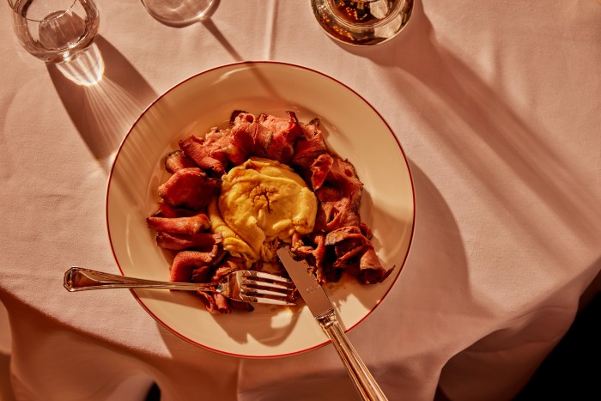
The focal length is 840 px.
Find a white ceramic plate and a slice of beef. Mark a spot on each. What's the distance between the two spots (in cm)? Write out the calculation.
White ceramic plate: at (215, 111), depth ≈ 79.3 cm
Slice of beef: at (187, 240), depth ≈ 74.2 cm
Offset in the image plane ≈ 12.1 cm
Depth offset = 79.3 - 74.2 = 5.1 cm
Distance = √(offset in the image plane² + depth offset²) = √(12.1² + 5.1²) = 13.1 cm
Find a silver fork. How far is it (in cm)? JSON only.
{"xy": [225, 285], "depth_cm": 72.4}
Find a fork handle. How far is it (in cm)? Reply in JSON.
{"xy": [120, 282], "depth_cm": 70.6}
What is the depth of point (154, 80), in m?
0.82
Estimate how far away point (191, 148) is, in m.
0.77
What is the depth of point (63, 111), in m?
0.81
